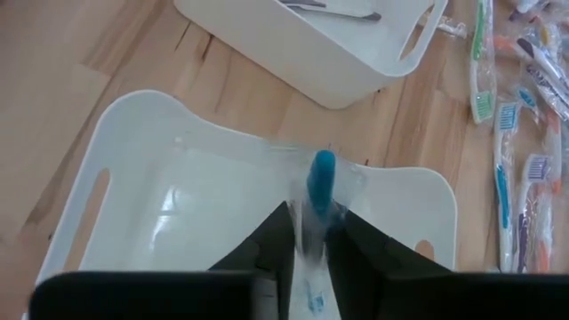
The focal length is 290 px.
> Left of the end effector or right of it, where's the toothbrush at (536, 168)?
right
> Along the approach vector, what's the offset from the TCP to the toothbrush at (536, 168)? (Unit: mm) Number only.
171
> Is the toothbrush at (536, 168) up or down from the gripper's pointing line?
down
